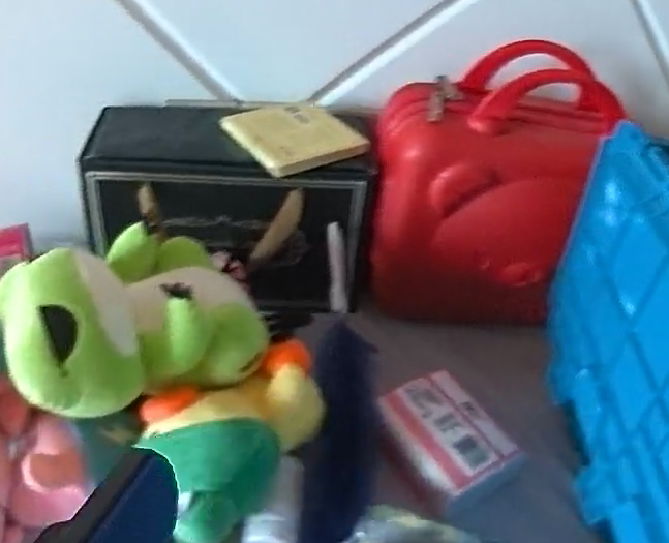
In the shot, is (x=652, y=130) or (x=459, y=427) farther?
(x=652, y=130)

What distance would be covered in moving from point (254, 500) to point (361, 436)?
11.7cm

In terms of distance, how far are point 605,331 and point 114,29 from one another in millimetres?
538

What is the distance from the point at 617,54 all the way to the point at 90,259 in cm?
59.5

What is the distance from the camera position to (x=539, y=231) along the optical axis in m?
0.578

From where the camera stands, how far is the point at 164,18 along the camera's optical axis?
592 millimetres

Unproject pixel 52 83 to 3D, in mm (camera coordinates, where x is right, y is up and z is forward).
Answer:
(-310, 197, 622)

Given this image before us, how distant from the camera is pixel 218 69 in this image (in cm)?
63.7

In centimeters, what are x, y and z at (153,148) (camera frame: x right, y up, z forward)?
(-17.0, 11.2, 57.1)

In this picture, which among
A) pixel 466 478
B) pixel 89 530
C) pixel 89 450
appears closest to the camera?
pixel 89 530

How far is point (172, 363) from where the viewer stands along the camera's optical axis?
43.1cm

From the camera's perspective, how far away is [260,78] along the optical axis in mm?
649

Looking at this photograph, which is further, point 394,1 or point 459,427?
point 394,1

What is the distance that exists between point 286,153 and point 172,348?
21.9 centimetres

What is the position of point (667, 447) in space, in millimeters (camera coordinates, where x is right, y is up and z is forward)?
(200, -110, 342)

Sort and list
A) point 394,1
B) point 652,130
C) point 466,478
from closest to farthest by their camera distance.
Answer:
point 466,478 < point 394,1 < point 652,130

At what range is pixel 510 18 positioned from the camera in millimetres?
622

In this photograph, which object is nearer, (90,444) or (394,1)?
(90,444)

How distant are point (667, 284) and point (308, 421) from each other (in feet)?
0.933

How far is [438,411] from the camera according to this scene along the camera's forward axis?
21.19 inches

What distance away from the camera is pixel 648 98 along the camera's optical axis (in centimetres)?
69.8

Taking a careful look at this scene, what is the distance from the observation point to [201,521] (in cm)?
37.9

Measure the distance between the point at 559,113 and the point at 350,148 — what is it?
211 mm
